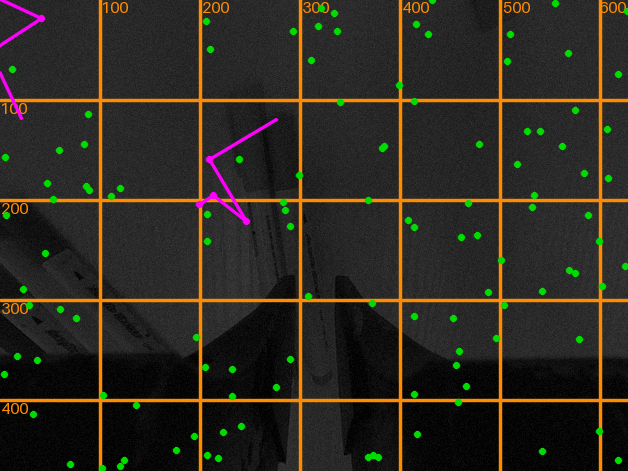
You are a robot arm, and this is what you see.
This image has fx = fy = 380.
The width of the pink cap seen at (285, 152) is 13 mm.
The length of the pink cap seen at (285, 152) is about 31 mm.
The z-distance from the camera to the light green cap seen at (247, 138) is 156 mm.
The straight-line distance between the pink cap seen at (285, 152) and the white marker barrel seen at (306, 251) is 43 mm.
